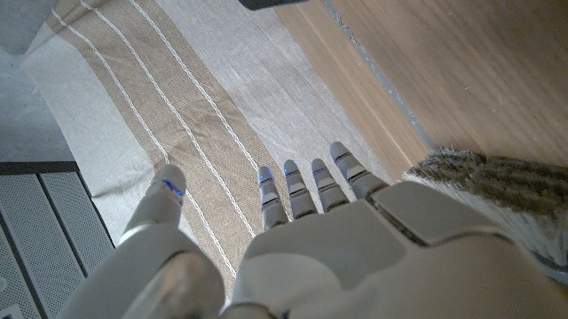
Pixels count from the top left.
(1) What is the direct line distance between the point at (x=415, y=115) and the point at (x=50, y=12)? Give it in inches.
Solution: 47.9
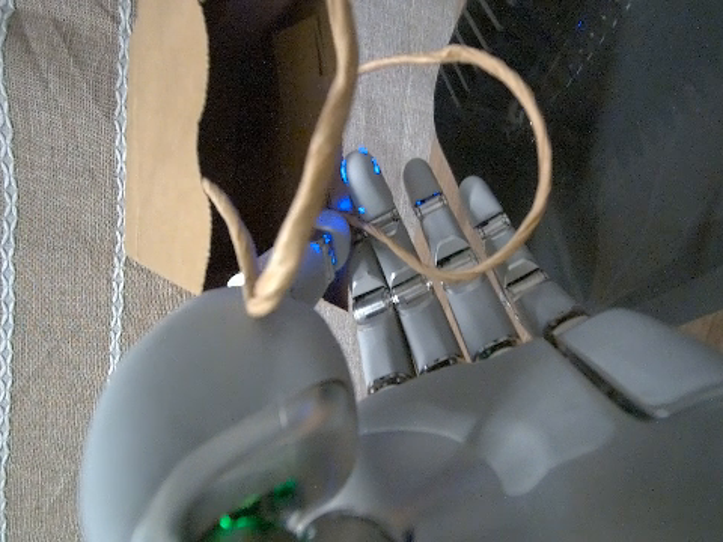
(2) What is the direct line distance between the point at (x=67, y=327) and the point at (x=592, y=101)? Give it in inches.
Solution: 23.1
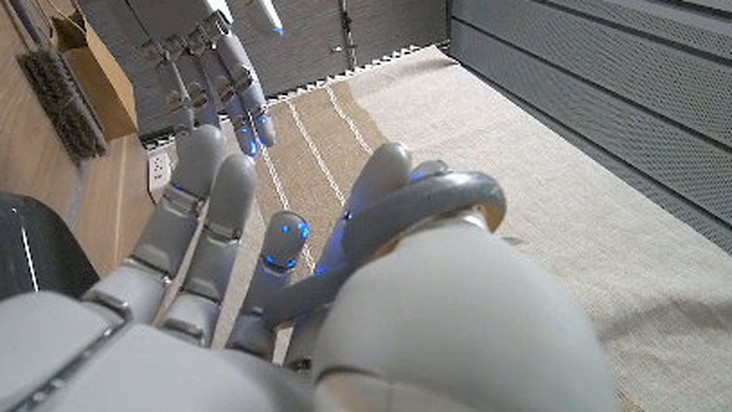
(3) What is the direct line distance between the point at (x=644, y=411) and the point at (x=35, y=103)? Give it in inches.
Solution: 31.2
